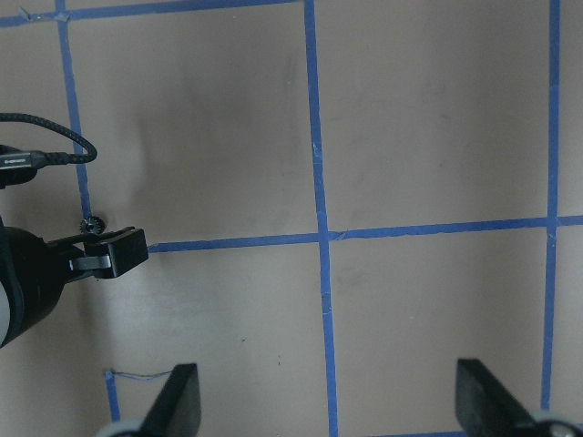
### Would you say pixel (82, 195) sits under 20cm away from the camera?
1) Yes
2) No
2

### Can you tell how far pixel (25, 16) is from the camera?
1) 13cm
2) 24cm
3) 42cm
3

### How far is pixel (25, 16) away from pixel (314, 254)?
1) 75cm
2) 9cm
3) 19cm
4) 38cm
4

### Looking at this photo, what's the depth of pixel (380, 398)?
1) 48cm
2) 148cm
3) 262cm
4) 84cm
1

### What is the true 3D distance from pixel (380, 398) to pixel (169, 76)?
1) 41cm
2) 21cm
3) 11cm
1

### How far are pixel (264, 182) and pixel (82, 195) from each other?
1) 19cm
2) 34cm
1

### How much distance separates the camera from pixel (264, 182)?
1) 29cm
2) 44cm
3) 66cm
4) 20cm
2

